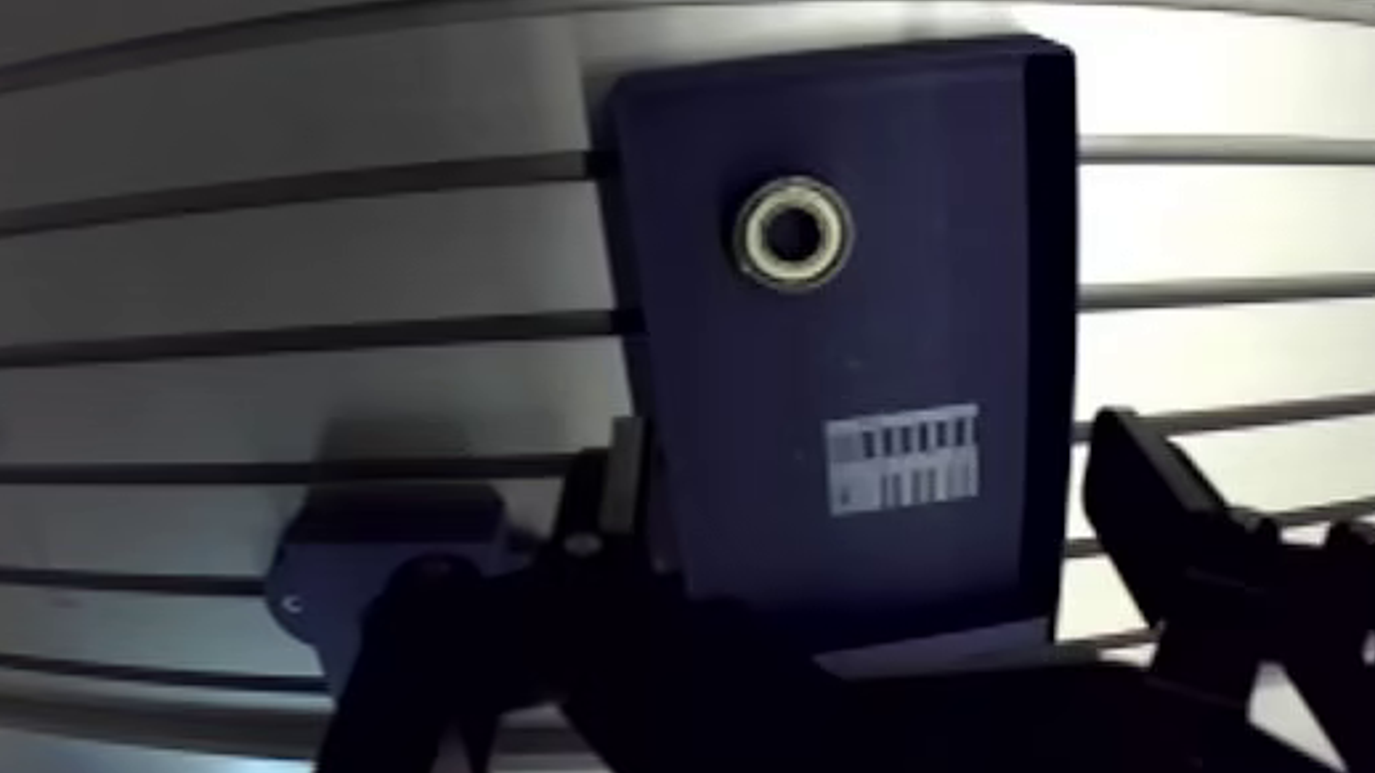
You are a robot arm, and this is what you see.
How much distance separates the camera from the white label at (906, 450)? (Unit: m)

0.327 m

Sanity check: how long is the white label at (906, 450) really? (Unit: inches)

2.0 in

